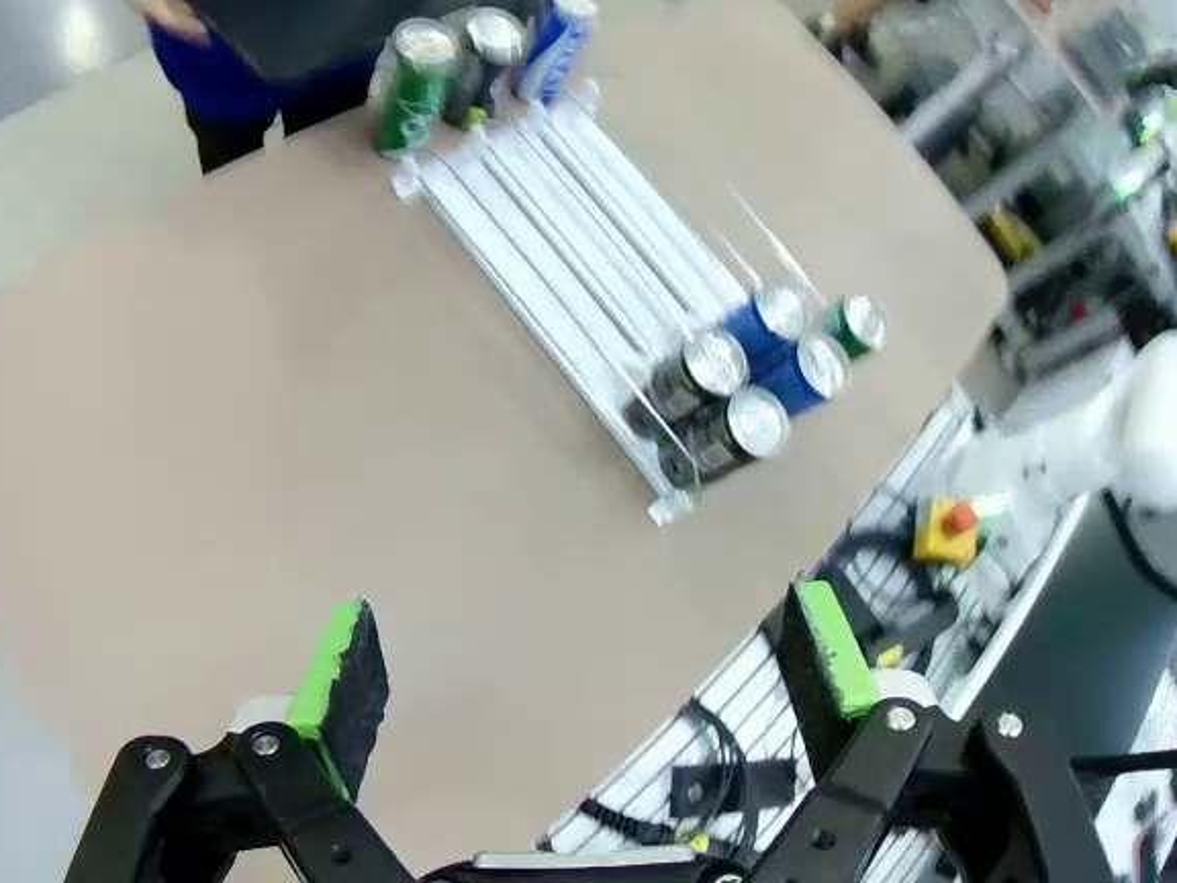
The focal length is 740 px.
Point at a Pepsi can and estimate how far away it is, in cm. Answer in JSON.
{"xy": [810, 373], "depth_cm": 52.1}
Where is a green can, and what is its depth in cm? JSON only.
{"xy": [857, 319], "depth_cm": 55.6}
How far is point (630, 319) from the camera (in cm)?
65.2
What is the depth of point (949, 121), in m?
1.88
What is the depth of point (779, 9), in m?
0.94
